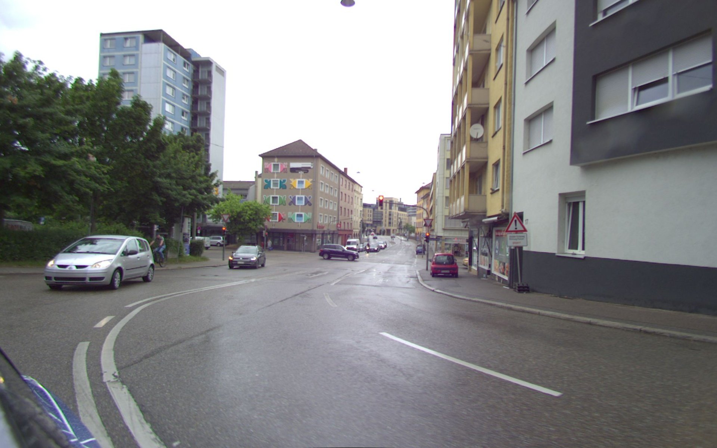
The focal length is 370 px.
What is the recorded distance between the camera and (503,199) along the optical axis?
1669 cm

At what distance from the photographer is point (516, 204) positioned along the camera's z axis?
1605cm

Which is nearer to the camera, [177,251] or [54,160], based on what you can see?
[54,160]

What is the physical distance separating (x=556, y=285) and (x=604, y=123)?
17.0 feet

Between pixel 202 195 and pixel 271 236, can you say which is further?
pixel 271 236

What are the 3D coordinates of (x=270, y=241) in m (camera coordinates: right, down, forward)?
(-12.32, 2.71, 55.65)

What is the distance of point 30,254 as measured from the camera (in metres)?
16.9

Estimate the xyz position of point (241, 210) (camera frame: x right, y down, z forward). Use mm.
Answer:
(-16275, -1703, 54341)

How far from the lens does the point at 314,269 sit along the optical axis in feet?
82.9

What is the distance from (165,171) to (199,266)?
633 centimetres

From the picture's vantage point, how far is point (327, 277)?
19.8 m

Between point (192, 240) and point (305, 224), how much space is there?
31.2m

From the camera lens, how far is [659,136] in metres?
9.13

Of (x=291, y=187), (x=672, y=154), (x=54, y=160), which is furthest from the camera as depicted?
(x=291, y=187)

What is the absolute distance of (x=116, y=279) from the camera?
10686 mm

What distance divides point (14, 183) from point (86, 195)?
3.52m

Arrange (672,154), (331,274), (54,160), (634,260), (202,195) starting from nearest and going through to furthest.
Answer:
(672,154) → (634,260) → (54,160) → (331,274) → (202,195)

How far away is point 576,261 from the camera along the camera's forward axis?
11.8 metres

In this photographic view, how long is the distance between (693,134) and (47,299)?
1530 centimetres

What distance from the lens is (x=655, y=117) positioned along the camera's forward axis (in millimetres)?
9275

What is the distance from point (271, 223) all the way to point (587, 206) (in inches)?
2216

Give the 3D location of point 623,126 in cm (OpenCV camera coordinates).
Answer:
(727, -252, 1000)

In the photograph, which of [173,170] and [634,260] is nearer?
[634,260]
